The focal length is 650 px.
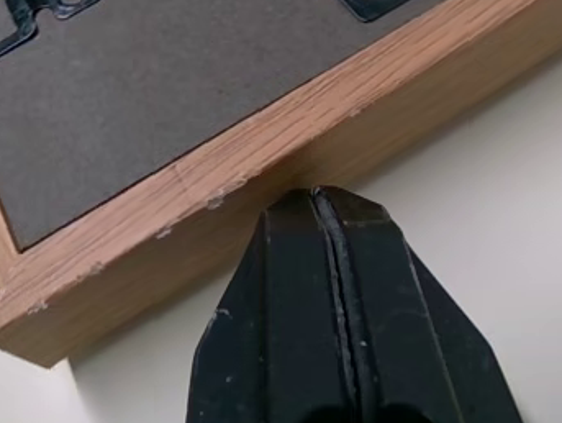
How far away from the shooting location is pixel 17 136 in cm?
10.4

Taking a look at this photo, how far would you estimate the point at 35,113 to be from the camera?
0.347 feet

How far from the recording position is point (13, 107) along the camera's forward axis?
107mm

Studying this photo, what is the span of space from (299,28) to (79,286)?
5.4 cm

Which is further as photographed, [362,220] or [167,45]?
[167,45]

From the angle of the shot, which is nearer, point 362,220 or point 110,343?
point 362,220

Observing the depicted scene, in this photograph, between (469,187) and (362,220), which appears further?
(469,187)

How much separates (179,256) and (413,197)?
0.157 feet

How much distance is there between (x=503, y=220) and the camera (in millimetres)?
118

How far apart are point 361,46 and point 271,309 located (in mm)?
52

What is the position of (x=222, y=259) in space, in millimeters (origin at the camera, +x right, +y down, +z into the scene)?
(-10, 8, 105)

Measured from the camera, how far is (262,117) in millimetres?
98

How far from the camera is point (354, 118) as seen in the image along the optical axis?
9.7 cm

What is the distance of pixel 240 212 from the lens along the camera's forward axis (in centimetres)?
9.8

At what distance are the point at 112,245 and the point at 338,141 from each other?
3.7 cm

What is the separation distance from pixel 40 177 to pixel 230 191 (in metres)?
0.03

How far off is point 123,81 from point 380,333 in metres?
0.07

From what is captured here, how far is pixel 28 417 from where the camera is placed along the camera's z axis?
11.5cm

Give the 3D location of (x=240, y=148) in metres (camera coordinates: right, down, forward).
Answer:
(-0.006, -0.009, 0.095)

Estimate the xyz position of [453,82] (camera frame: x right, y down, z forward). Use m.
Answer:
(0.028, -0.021, 0.106)

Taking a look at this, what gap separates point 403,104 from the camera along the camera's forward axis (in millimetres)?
102
